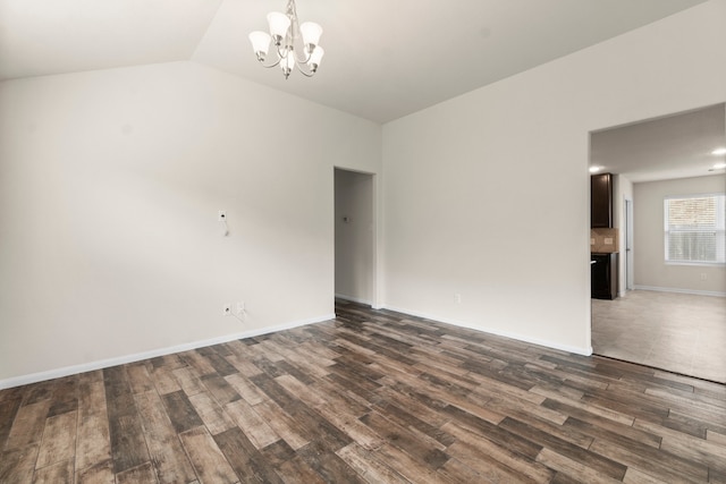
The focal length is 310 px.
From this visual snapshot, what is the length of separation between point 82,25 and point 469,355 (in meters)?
4.28

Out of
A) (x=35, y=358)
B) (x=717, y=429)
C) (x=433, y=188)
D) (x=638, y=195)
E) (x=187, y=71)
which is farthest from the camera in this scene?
(x=638, y=195)

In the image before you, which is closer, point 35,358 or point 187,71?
point 35,358

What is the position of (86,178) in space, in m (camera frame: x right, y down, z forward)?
(-2.54, -0.58, 2.87)

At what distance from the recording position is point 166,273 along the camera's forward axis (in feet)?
10.7

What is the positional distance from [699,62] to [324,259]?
165 inches

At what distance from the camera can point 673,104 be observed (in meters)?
2.64

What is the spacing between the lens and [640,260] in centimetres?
749

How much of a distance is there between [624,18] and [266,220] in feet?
13.2

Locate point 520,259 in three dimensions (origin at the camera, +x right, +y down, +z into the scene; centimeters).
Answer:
(182, 20, 362)

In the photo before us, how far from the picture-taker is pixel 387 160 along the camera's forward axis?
5176 mm

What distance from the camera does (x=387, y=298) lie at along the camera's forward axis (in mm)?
5207

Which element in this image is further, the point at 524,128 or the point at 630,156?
the point at 630,156

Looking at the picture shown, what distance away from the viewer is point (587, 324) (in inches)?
124

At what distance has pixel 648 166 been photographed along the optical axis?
19.0 ft

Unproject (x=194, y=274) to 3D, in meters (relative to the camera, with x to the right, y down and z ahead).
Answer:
(-1.85, 0.36, 3.43)

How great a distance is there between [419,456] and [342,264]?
14.6 ft

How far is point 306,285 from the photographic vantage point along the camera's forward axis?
4363 mm

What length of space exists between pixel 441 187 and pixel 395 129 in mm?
1358

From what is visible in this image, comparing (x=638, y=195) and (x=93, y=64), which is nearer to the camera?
(x=93, y=64)

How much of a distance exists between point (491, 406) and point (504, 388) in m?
0.34

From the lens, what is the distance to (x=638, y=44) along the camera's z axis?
2.78 m

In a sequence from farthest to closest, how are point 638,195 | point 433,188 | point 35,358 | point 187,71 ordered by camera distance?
point 638,195, point 433,188, point 187,71, point 35,358
